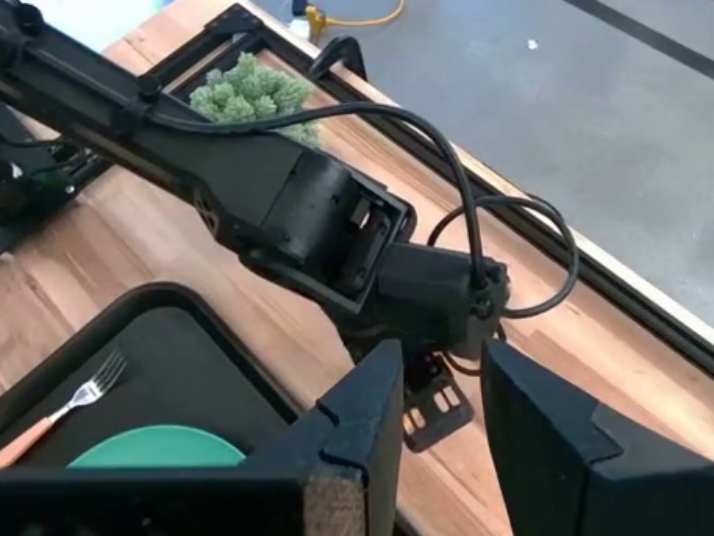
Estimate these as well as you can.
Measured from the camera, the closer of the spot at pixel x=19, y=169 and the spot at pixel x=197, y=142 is the spot at pixel x=197, y=142.
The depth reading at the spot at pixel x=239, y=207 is 28 cm.
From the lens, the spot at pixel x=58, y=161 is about 66 cm away.
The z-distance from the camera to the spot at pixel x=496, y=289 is 30 cm.
